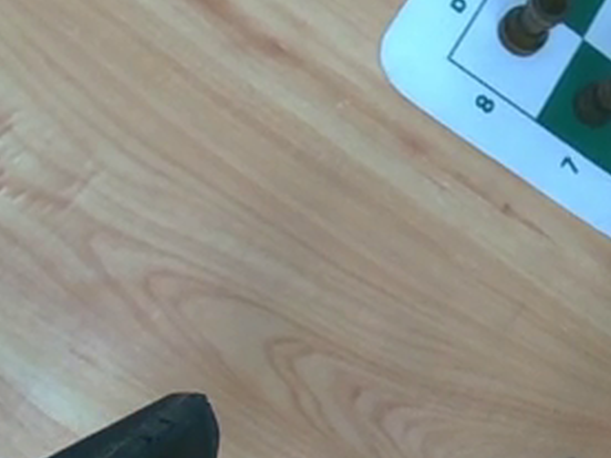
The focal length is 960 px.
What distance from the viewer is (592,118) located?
1.082ft

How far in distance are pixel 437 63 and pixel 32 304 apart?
0.150m

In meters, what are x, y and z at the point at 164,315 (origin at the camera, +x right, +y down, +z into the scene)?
(-0.041, 0.027, 0.304)

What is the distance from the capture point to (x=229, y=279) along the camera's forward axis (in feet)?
1.010

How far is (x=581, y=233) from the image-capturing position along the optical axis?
32.6 cm

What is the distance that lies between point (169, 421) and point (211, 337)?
0.555 feet

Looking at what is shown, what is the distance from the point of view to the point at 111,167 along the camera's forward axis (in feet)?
1.014

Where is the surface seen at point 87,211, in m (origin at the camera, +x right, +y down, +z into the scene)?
(-0.064, -0.005, 0.306)

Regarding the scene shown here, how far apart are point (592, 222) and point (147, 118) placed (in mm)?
151

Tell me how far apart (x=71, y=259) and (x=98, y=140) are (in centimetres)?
3.7

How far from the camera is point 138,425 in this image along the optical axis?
13.3cm

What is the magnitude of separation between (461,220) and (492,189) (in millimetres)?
16

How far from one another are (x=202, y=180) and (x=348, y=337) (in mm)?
67

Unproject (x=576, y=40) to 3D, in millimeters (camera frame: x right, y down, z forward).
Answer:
(97, -68, 337)

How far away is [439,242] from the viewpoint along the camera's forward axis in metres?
0.318

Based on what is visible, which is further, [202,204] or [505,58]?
[505,58]

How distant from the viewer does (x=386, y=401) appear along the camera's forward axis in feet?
1.009

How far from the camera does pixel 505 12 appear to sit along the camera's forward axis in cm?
33.5

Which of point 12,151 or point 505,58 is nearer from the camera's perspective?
point 12,151

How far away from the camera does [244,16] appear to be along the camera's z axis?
32.2 centimetres
